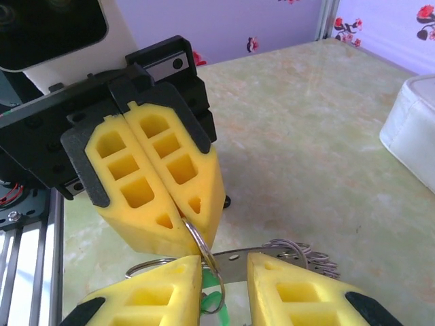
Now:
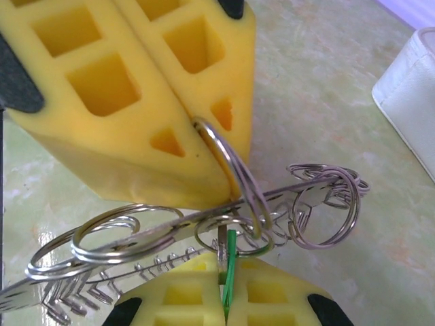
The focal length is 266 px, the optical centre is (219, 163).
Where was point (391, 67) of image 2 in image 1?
[391, 113]
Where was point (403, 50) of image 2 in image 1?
[397, 98]
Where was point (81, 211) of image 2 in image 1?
[124, 268]
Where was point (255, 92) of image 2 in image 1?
[269, 150]
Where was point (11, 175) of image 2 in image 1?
[70, 241]
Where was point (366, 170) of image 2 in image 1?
[383, 211]
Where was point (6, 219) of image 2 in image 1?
[65, 278]
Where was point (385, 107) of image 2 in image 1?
[393, 149]
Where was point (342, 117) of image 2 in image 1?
[353, 163]
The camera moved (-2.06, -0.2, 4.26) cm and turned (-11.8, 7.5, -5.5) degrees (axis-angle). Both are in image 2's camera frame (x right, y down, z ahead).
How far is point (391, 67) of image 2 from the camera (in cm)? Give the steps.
In image 1: (391, 113)
Lens distortion: small
Without the rotation = (391, 113) rotated by (11.8, -7.5, 5.5) degrees = (359, 75)
Disparity in x = 359 - 391 = -32 px
Pixels from centre = 359 - 219 = 140 px
Depth = (focal length · move right - pixels from centre · move ahead) / disparity = (266 · (-2.06) - 140 · 4.26) / (-32) = (-547.96 - 596.4) / (-32) = -1144.36 / (-32) = 35.8 cm
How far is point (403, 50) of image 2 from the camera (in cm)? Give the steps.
In image 1: (397, 98)
Lens distortion: small
Without the rotation = (397, 98) rotated by (11.8, -7.5, 5.5) degrees = (368, 60)
Disparity in x = 368 - 403 = -35 px
Pixels from centre = 368 - 219 = 149 px
Depth = (focal length · move right - pixels from centre · move ahead) / disparity = (266 · (-2.06) - 149 · 4.26) / (-35) = (-547.96 - 634.74) / (-35) = -1182.7 / (-35) = 33.8 cm
